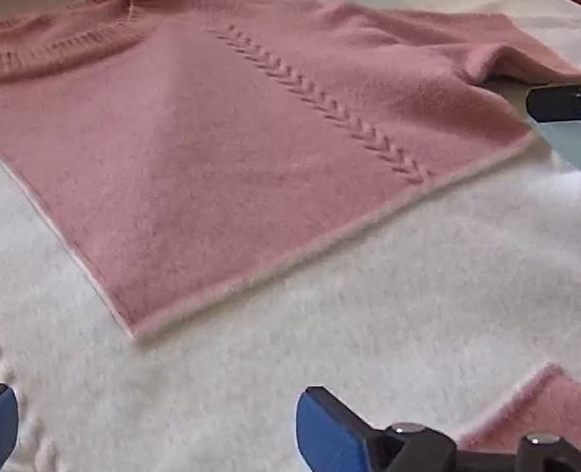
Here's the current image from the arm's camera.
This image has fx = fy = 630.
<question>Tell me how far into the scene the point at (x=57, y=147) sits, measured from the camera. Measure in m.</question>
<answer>~0.286 meters</answer>
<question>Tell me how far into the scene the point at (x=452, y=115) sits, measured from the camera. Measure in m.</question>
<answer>~0.367 meters</answer>
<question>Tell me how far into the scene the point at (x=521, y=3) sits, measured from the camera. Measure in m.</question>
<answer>~0.621 meters</answer>
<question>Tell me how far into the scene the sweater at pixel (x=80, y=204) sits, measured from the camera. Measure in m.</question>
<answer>~0.257 meters</answer>
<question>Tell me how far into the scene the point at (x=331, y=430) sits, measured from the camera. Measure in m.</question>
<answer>~0.126 meters</answer>
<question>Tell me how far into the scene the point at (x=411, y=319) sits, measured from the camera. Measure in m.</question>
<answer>~0.248 meters</answer>
